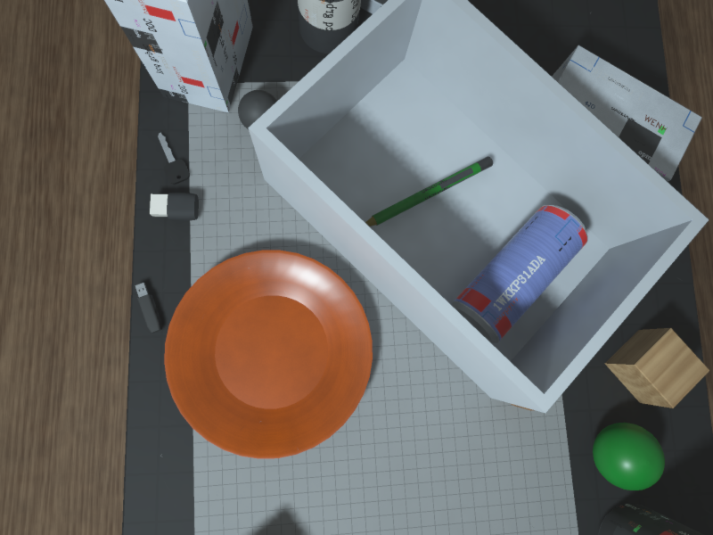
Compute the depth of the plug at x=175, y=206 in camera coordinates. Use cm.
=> 47.8
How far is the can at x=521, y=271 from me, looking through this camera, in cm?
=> 45.4
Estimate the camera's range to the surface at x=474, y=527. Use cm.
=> 47.1
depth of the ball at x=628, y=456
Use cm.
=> 43.9
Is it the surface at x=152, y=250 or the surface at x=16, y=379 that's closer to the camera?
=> surface at x=152, y=250
